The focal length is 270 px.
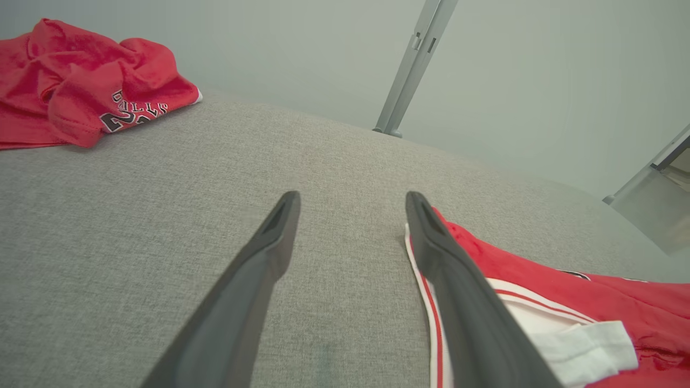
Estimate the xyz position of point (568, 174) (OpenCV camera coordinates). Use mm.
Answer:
(805, -37, 920)

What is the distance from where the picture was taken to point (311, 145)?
0.320m

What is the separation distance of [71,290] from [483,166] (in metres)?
0.515

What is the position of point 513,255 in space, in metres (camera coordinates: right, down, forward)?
(0.165, 0.069, 0.252)

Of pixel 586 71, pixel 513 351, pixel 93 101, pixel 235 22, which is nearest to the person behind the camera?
pixel 513 351

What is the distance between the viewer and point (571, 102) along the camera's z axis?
75.2 centimetres

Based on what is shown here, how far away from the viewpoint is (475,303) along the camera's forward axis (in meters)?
0.064

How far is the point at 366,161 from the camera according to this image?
329 mm

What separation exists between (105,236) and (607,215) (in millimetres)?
709

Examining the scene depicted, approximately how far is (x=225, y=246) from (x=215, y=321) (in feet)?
0.461

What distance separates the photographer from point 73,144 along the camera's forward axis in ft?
0.703

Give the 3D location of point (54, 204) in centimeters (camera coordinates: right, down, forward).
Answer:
(-20.0, 1.3, 17.2)

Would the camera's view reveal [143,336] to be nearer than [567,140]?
Yes

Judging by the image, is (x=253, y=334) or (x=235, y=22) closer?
(x=253, y=334)

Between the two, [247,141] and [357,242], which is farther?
[247,141]

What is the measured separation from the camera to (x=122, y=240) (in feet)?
0.549

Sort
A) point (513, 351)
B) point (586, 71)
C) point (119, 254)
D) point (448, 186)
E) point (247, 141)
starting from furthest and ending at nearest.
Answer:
point (586, 71) > point (448, 186) > point (247, 141) > point (119, 254) > point (513, 351)

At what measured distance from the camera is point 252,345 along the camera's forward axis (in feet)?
0.211

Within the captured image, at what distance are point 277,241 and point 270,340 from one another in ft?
0.347

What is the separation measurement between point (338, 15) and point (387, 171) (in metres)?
0.459

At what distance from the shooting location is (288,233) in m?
0.087

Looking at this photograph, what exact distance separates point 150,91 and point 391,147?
0.303 meters

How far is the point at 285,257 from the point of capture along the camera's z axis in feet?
0.281
